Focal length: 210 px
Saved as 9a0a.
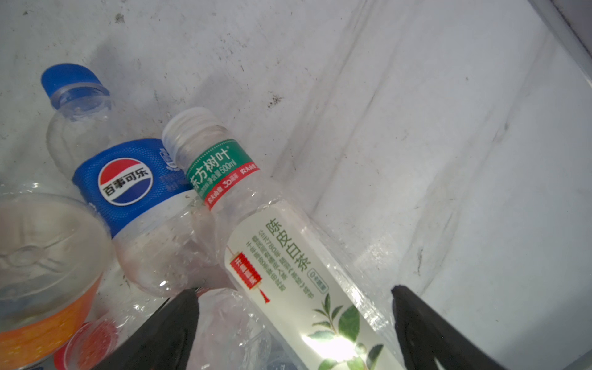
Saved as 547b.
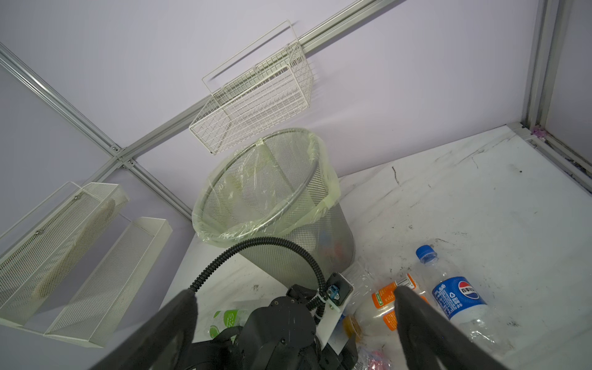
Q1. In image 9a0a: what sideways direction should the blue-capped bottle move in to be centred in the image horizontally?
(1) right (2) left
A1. 1

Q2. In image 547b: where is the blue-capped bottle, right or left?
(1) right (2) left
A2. 1

